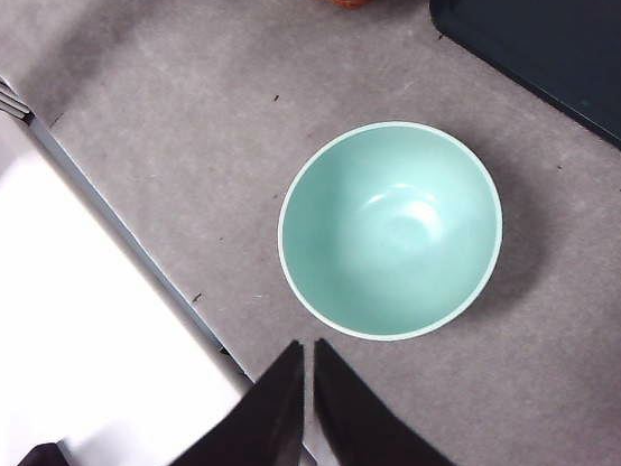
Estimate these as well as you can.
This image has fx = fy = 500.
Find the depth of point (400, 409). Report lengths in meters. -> Roughly 0.298 m from the viewpoint.
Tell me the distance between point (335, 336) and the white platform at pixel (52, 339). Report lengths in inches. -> It's about 8.9 in.
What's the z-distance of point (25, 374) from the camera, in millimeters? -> Point (25, 374) sits about 390 mm away.
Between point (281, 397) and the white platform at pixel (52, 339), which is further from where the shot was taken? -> The white platform at pixel (52, 339) is further away.
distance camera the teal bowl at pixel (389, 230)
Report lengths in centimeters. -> About 32.1 cm.
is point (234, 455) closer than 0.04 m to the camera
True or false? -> false
